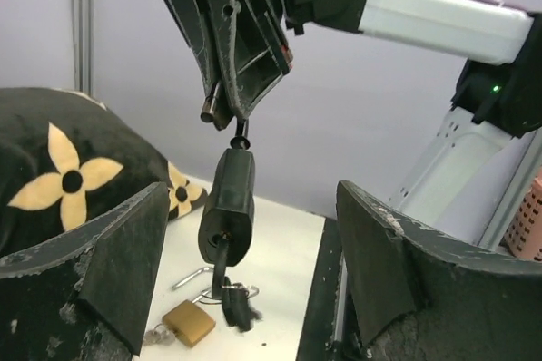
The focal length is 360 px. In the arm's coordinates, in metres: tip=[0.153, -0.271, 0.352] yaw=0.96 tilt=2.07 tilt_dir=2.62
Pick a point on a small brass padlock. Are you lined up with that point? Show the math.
Small brass padlock: pixel (188, 320)
Where the gripper would land, going straight down: below the picture
Offset right in the picture ≈ -0.035 m
Offset up in the picture ≈ 0.214 m
Picture right, in the arm's axes = (cos(yaw), sin(yaw)) = (cos(0.96), sin(0.96)) = (0.574, 0.819)
Picture up, in the arm's axes = (-sin(yaw), cos(yaw)) = (-0.819, 0.574)
Move = offset right × picture right + offset up × picture up = -0.035 × (0.574, 0.819) + 0.214 × (-0.819, 0.574) = (-0.195, 0.094) m
Goal = tip + move = (0.153, -0.271) + (-0.195, 0.094) = (-0.042, -0.177) m
Distance to move = √((-0.195)² + 0.094²) = 0.216 m
Lined up (within 0.02 m)? 0.216 ≥ 0.02, so no
